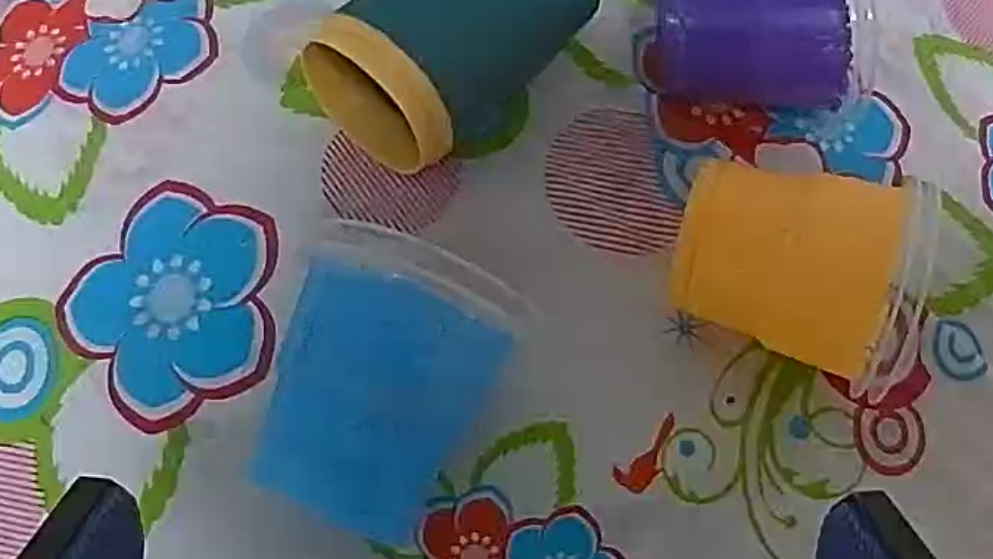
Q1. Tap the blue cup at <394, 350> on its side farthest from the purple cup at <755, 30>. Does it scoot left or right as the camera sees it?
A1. right

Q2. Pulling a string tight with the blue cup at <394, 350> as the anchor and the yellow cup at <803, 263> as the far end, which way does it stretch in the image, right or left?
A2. right

